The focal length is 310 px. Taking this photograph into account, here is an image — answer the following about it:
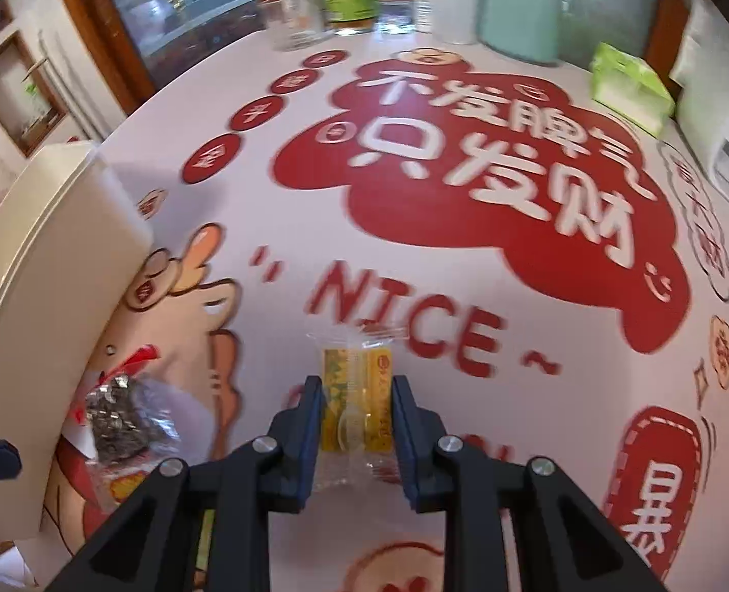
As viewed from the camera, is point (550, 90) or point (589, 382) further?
point (550, 90)

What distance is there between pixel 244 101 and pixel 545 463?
1.162ft

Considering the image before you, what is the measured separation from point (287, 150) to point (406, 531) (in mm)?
238

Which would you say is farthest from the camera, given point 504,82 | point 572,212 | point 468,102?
point 504,82

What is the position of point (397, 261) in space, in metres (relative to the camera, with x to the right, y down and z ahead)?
(0.016, -0.017, 0.153)

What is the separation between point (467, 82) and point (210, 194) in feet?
0.822

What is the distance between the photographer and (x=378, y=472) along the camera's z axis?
111 mm

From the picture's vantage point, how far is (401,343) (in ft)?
0.441

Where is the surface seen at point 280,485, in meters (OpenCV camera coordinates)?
(-0.021, 0.048, 0.067)

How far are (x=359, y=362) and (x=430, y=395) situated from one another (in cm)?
3.4

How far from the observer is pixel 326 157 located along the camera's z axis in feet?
0.636

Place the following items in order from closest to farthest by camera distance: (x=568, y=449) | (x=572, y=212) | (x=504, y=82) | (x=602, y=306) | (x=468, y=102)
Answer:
(x=568, y=449) → (x=602, y=306) → (x=572, y=212) → (x=468, y=102) → (x=504, y=82)

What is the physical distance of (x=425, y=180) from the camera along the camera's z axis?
0.580 ft

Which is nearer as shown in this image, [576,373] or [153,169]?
[576,373]

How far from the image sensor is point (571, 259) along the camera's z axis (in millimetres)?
145

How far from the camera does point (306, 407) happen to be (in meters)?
0.096

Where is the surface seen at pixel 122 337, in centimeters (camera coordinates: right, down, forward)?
(-14.9, 2.5, 14.9)

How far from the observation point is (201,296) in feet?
0.509

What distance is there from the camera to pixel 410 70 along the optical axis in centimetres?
25.4

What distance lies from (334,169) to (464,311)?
12.0cm

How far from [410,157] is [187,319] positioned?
0.545ft

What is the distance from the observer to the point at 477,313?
137 mm

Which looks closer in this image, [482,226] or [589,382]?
[589,382]
